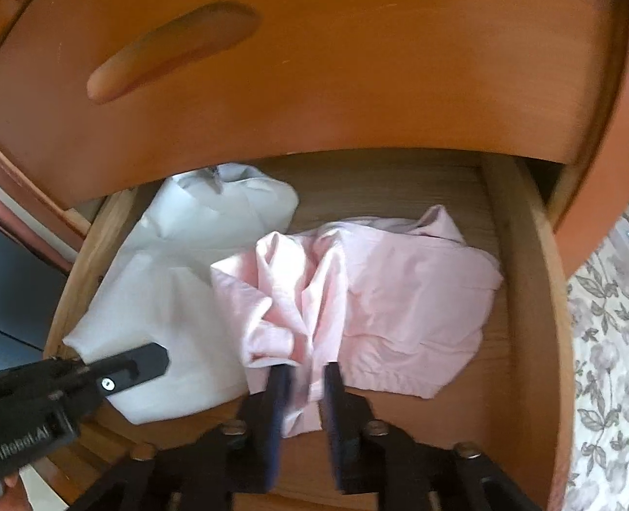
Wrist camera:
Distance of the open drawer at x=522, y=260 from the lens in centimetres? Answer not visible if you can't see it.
approximately 15.9 cm
